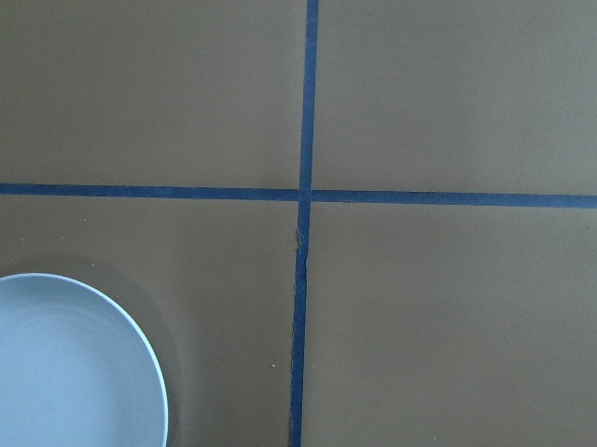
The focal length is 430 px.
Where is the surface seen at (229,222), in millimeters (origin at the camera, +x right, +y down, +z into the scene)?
(-59, 0, 368)

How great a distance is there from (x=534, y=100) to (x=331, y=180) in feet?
0.583

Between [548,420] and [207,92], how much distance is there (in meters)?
0.385

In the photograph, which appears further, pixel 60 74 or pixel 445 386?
pixel 60 74

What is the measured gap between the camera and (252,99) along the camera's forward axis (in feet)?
1.225

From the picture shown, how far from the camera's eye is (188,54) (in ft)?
1.253

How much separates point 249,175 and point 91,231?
14.8cm

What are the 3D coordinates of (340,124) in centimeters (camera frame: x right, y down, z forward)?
(3.4, -8.3, 36.5)

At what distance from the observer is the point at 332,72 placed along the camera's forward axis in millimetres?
369

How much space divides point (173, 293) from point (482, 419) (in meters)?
0.270

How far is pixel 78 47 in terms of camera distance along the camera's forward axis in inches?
15.47

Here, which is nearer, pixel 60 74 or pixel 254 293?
pixel 254 293

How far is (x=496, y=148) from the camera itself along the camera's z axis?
0.351m

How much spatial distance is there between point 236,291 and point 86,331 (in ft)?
0.438

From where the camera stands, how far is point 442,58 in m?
0.361

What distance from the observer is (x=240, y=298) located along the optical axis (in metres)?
0.362

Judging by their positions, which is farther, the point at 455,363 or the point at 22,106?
the point at 22,106

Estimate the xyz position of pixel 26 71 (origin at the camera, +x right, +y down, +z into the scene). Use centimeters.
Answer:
(-25.2, -13.9, 39.6)

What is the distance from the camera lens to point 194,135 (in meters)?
0.376

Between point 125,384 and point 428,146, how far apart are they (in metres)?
0.321

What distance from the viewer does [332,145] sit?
0.364m

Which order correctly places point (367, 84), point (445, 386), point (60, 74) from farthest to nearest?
point (60, 74) > point (367, 84) > point (445, 386)

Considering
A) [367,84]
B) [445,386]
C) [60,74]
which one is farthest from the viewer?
[60,74]
